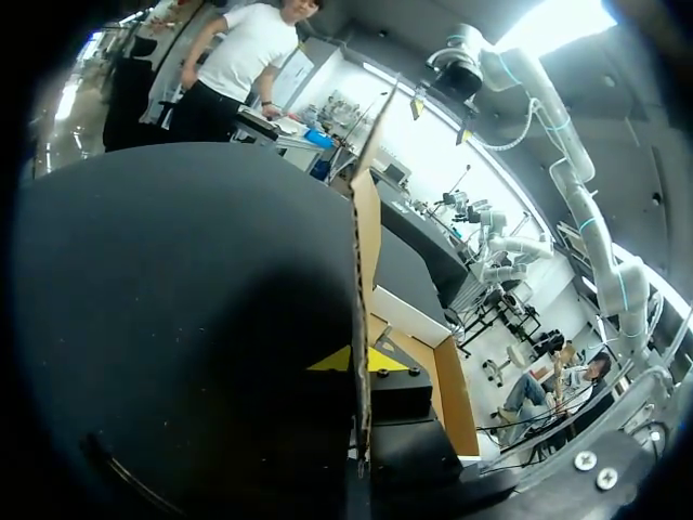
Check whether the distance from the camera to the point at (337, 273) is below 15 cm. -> no
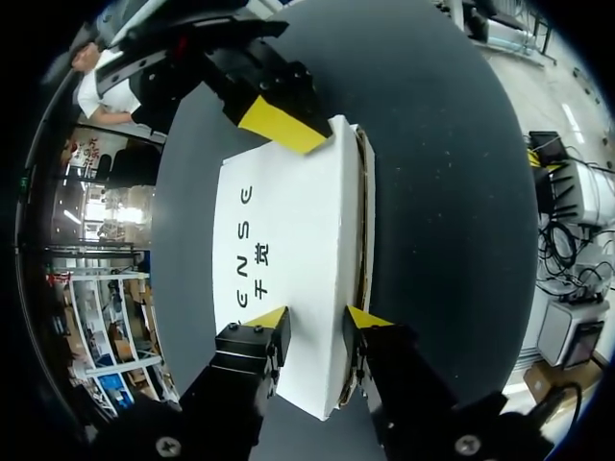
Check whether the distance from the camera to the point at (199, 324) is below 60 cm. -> yes
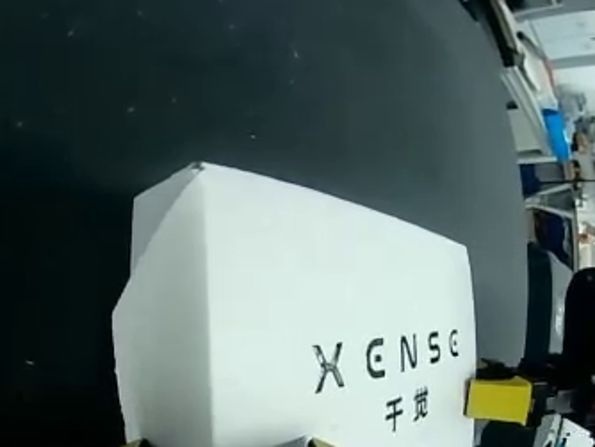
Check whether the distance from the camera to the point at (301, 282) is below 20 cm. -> yes
